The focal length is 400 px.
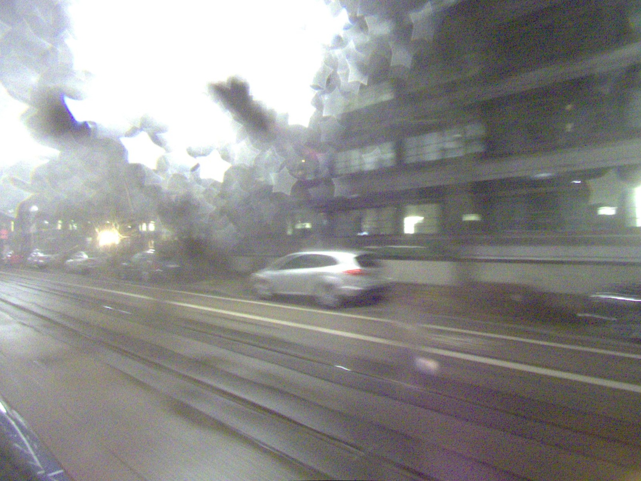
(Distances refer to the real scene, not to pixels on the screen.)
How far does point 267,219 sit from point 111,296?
22.4 meters

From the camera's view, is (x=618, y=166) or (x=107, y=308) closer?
(x=107, y=308)

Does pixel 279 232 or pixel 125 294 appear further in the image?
pixel 279 232

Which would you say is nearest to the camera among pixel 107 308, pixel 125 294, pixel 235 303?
pixel 107 308

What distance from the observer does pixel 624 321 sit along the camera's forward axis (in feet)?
20.5

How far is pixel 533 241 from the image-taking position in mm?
19493

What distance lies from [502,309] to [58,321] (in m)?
9.16

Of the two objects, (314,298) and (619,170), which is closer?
(314,298)

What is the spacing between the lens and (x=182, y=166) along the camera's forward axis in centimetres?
4138

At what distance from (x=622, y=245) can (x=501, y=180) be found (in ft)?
20.0

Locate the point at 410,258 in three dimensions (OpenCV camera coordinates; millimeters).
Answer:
(3277, 636, 14331)

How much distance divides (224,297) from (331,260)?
461 cm

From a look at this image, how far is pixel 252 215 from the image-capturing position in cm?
3346

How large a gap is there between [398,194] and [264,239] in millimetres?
12274

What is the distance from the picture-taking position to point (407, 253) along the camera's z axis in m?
14.8

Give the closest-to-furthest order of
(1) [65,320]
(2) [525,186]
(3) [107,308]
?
(1) [65,320] < (3) [107,308] < (2) [525,186]

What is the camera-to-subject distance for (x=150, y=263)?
18215 millimetres

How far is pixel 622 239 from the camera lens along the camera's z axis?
17.0 metres

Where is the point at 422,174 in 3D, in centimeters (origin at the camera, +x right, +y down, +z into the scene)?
(617, -389, 2386)

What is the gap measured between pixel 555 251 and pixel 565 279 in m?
9.15

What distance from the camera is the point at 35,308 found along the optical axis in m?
10.4

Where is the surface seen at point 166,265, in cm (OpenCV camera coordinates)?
(-679, 110, 1804)

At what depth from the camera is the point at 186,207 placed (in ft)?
145
